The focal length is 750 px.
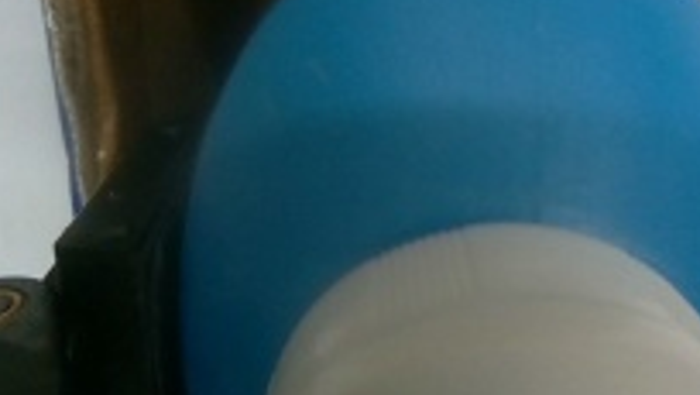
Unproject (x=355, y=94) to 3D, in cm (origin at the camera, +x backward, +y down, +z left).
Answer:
(-6.6, -0.9, 0.0)

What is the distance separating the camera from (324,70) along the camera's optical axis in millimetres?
68

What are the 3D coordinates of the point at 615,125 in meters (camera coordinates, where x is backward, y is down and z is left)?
(-0.066, -0.007, -0.024)

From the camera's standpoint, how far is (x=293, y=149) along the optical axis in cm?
6.8

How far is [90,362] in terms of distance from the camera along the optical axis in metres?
0.073

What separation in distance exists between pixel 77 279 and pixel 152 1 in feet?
0.225

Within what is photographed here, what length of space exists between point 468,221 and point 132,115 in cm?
4.9

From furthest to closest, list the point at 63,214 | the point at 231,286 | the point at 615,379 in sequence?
the point at 63,214
the point at 231,286
the point at 615,379

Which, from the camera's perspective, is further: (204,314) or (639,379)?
(204,314)

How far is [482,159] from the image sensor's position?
2.55 inches

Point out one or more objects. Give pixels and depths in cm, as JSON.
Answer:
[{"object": "blue bottle", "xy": [485, 132], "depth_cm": 6.5}]

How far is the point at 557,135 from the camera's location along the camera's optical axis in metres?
0.065

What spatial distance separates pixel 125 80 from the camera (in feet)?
0.300

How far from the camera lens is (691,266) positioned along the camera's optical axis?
7.0 centimetres

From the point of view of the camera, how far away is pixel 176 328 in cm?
7.9

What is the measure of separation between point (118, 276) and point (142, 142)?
27mm
